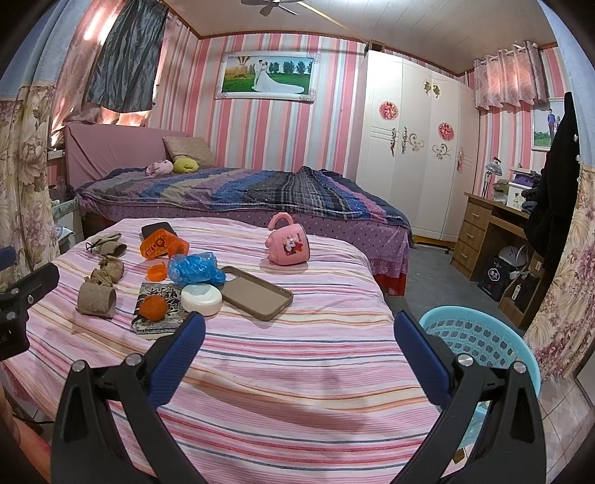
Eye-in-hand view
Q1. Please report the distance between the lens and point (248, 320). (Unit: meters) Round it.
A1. 0.3 metres

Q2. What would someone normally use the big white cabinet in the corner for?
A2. Storing clothes

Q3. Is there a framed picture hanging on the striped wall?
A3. Yes, there is.

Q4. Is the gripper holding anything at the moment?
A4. No, the gripper isn't holding anything.

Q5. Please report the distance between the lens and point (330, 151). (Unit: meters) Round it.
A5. 2.8 metres

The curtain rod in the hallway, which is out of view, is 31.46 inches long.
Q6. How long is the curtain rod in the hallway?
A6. 31.46 inches

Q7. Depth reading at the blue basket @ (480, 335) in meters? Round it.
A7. 0.3 metres

